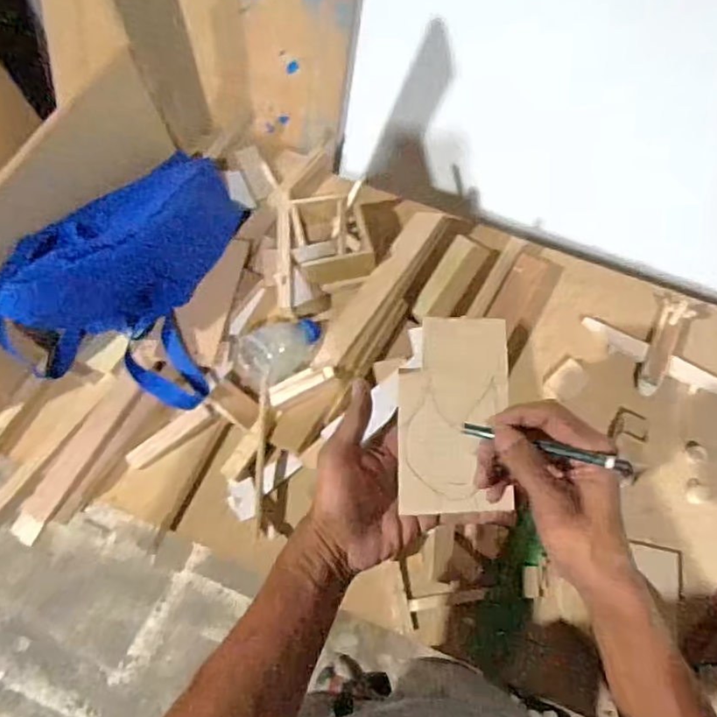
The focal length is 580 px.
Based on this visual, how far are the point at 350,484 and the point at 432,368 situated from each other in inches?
4.44

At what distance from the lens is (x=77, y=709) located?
133.1 cm

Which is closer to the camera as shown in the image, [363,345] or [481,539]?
[481,539]

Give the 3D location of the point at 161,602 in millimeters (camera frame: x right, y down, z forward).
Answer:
(-448, 567, 1391)

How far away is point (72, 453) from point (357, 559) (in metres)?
0.411

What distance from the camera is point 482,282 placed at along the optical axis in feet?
2.415

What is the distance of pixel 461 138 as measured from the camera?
1152 millimetres

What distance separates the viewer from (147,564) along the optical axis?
144.5cm

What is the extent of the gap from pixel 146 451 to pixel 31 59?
60.23 inches

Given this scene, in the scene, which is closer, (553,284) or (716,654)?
(716,654)

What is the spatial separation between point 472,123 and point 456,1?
213 mm

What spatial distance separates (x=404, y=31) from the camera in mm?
1079

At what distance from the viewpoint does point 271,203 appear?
0.819 m

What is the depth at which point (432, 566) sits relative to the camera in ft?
2.017

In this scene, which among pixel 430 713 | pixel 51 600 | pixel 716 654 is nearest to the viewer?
pixel 430 713

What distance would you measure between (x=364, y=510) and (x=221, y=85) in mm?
1094

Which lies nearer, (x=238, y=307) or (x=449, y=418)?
(x=449, y=418)

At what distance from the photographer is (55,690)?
4.424ft

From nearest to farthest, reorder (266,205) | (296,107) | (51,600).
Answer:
(266,205) → (296,107) → (51,600)

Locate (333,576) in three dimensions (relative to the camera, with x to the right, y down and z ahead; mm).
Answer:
(-16, 163, 437)

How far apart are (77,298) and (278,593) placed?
0.430 meters

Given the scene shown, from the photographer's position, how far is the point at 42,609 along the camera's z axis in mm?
1401

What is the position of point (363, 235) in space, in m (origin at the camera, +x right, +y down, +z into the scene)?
(0.011, -0.162, 0.763)
